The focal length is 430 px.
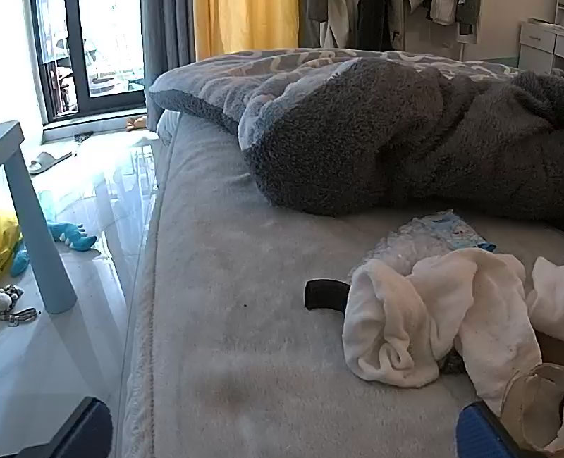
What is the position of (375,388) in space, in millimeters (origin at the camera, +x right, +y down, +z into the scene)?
(51, 85, 219)

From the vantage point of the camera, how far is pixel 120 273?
1042 mm

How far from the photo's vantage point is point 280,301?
0.28 m

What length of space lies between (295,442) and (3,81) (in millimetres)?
2040

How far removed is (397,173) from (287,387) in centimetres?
23.6

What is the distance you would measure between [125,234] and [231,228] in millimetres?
923

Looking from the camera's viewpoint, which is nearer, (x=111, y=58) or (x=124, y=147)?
(x=124, y=147)

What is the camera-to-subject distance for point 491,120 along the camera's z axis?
0.37 m

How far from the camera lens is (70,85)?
82.54 inches

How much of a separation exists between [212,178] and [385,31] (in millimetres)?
1598

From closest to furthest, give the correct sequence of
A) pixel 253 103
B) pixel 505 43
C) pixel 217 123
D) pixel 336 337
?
pixel 336 337
pixel 253 103
pixel 217 123
pixel 505 43

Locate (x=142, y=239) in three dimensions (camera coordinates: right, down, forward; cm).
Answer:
(-39.3, 2.3, 118.5)

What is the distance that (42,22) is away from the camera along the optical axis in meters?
1.84

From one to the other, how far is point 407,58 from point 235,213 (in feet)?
3.03

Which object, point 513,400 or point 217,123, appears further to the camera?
point 217,123

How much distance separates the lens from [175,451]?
19.2 cm

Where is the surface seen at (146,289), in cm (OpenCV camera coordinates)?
(-10.7, 4.6, 32.7)

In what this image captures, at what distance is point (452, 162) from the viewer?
36.2cm

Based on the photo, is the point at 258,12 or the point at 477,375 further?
the point at 258,12

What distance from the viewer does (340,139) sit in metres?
0.35

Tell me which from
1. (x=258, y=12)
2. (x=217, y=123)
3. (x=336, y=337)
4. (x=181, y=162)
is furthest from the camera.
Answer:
(x=258, y=12)

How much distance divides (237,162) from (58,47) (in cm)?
204.3

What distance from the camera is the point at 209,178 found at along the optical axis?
475 millimetres
